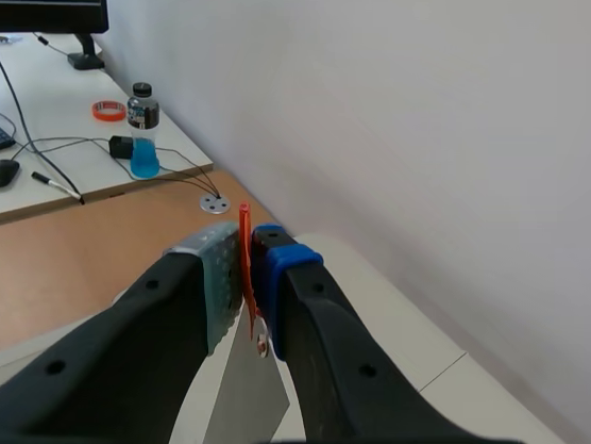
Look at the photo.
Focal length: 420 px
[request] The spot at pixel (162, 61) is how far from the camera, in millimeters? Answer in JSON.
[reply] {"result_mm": 1188}
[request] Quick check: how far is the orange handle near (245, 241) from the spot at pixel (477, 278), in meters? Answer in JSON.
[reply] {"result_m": 0.596}
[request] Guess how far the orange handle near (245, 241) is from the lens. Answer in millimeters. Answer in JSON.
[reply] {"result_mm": 123}
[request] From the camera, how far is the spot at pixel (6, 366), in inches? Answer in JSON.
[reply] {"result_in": 15.7}
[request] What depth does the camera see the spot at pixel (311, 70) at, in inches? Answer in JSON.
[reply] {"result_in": 30.1}
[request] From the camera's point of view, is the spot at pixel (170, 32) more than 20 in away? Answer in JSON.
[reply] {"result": true}
